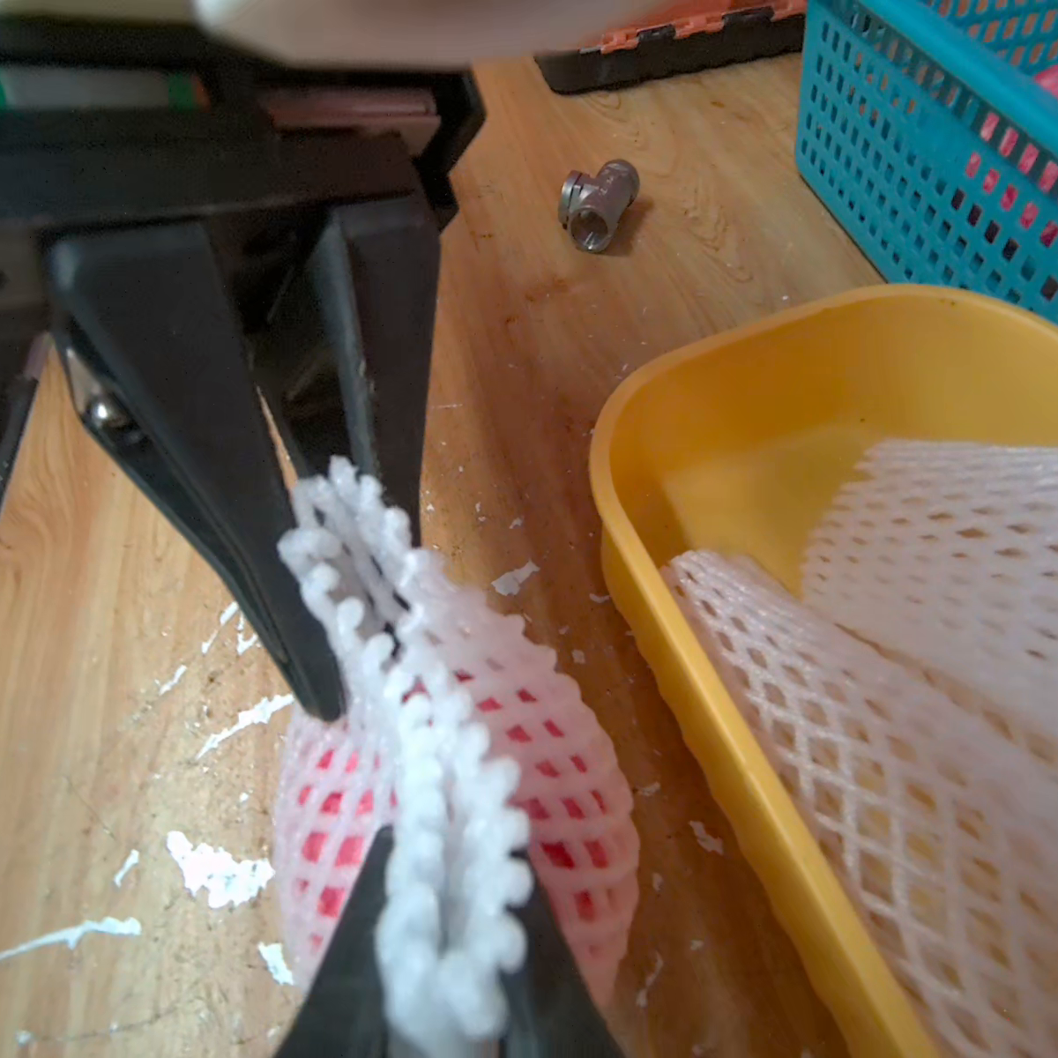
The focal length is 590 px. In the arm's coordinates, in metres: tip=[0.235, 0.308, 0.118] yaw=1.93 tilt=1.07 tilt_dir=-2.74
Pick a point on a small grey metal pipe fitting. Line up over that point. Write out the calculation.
Small grey metal pipe fitting: at (598, 205)
Spot straight below the gripper: (450, 854)
Offset right in the picture ~ 0.073 m
Offset up in the picture ~ 0.300 m
Picture right, in the arm's axes = (cos(yaw), sin(yaw)) = (cos(1.93), sin(1.93)) = (-0.352, 0.936)
Picture up, in the arm's axes = (-sin(yaw), cos(yaw)) = (-0.936, -0.352)
Move = offset right * picture right + offset up * picture up = 0.073 * (-0.352, 0.936) + 0.300 * (-0.936, -0.352) = (-0.306, -0.037) m
New position = tip + move = (0.235, 0.308) + (-0.306, -0.037) = (-0.071, 0.271) m
Length of the move = sqrt((-0.306)**2 + (-0.037)**2) = 0.308 m
Lined up already (within 0.02 m)? 0.308 >= 0.02, so no
